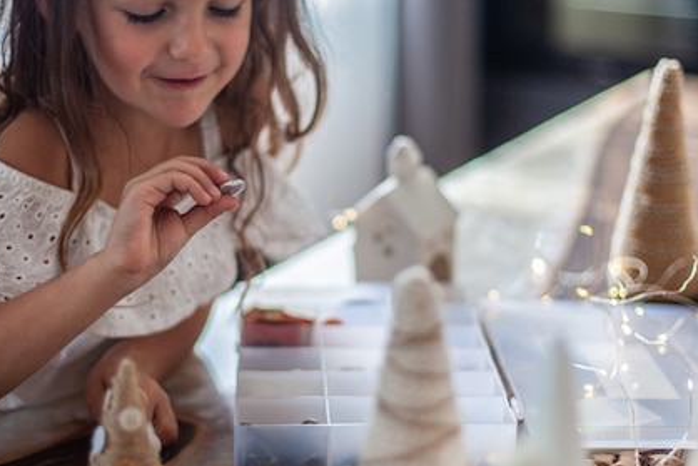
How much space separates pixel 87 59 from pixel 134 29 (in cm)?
12

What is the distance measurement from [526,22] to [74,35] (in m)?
3.10

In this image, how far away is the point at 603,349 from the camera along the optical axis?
52.1 inches

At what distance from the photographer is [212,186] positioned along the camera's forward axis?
1.15 meters

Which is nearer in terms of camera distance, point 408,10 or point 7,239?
point 7,239

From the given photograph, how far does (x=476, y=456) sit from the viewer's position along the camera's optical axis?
3.48 ft

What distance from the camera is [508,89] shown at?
4242 mm

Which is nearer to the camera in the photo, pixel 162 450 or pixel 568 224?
pixel 162 450

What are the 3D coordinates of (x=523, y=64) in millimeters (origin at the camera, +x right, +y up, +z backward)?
(544, 526, -4256)

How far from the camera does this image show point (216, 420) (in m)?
1.21

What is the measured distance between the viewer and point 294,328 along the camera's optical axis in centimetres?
129

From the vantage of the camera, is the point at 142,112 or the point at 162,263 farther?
the point at 142,112

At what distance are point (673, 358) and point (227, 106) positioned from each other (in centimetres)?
57

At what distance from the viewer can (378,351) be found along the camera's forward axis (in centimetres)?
129

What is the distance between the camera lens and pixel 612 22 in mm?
4184

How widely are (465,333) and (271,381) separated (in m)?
0.22

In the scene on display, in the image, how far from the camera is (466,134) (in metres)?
4.06

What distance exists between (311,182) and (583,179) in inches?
65.0

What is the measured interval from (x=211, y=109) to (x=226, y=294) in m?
0.23

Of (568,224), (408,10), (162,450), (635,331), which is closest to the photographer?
(162,450)

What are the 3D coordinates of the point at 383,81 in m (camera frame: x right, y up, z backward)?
(0.10, 0.43, -3.88)

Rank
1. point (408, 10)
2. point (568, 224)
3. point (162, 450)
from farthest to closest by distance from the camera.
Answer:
1. point (408, 10)
2. point (568, 224)
3. point (162, 450)

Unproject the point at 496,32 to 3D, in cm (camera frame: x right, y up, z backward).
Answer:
(46, 62, -424)
